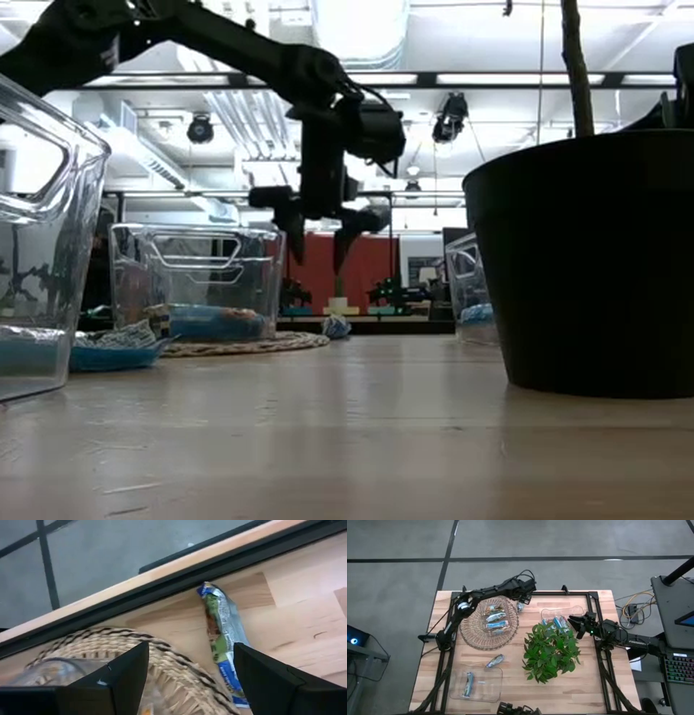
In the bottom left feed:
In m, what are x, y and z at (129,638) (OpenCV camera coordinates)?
(-0.057, 0.024, 0.219)

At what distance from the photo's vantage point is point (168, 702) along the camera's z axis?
20.0 cm

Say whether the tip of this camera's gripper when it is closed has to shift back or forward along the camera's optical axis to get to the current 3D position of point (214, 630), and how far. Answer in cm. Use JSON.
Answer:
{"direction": "forward", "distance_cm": 6.6}

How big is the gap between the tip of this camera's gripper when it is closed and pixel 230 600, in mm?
98

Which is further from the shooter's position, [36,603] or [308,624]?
[36,603]

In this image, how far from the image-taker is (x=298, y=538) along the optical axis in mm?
179

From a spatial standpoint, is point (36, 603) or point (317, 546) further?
point (36, 603)

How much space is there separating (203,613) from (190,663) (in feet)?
0.192

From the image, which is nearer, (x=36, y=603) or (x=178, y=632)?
(x=178, y=632)

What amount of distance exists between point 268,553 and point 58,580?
1.492 m

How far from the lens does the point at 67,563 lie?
51.12 inches

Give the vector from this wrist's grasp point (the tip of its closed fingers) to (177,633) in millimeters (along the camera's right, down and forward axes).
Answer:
(-7, -2, 99)

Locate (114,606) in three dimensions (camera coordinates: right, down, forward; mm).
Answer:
(-76, -16, 220)

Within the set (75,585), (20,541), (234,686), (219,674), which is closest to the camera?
(234,686)

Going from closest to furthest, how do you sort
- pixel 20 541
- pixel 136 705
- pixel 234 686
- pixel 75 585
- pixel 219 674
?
pixel 136 705 < pixel 234 686 < pixel 219 674 < pixel 75 585 < pixel 20 541

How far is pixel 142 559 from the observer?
1150 millimetres

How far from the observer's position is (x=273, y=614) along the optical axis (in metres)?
0.187

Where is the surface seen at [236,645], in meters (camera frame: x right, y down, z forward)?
(0.036, 0.015, 0.101)

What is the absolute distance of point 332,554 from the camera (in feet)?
0.590

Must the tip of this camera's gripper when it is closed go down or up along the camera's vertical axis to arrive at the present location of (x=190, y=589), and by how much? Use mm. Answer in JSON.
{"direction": "up", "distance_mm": 54}

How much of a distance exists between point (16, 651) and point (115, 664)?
0.918 ft

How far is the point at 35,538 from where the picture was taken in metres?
1.390

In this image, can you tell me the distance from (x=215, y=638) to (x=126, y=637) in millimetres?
111

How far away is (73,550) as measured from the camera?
1297 millimetres

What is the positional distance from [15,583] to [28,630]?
5.272ft

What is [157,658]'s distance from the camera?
208mm

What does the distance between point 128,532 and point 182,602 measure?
1192 mm
